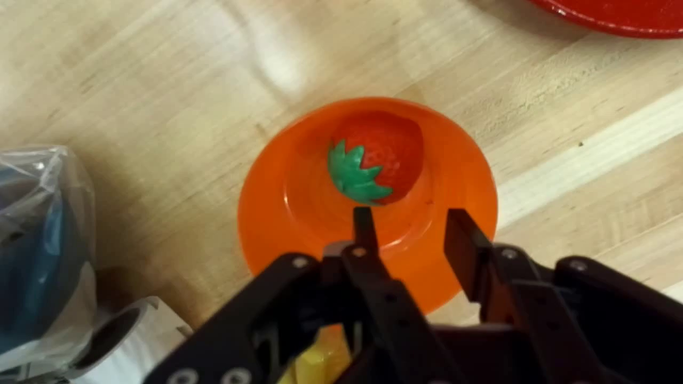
Is the strawberry at pixel (375, 153) under 11 cm wide?
1) No
2) Yes
Answer: 2
Relative to the strawberry at pixel (375, 153), is the red plate at pixel (648, 19) on the left or the right in the image?
1) left
2) right
Answer: 2
If the robot picked up the white paper roll, would it need to carry it left or right to reach the orange bowl at pixel (295, 209)?
1) left
2) right
Answer: 2
Which direction in the image, down or up, should the orange bowl at pixel (295, 209) be moved toward the red plate at pixel (648, 19)?
1) up
2) down
Answer: 1
If the robot picked up the white paper roll and carried it over to the orange bowl at pixel (295, 209), would it move up or down in the image?
1) up
2) down
Answer: 1
